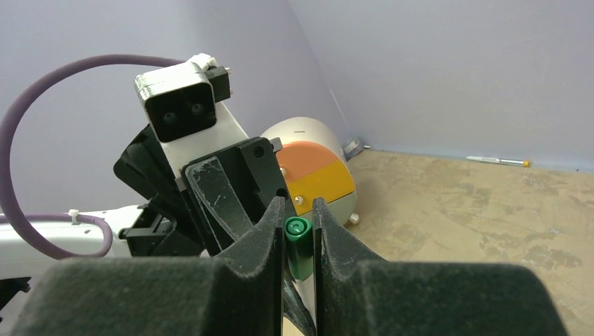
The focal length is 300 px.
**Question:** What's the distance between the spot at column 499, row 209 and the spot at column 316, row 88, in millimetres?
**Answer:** 590 millimetres.

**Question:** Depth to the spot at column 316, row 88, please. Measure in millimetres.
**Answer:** 910 millimetres.

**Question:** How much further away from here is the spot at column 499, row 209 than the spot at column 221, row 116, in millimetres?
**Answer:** 295 millimetres.

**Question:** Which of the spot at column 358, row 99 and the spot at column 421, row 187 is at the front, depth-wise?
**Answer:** The spot at column 421, row 187.

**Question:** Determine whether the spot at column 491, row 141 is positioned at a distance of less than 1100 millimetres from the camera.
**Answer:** Yes.

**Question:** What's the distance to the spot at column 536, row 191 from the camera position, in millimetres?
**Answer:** 492 millimetres.

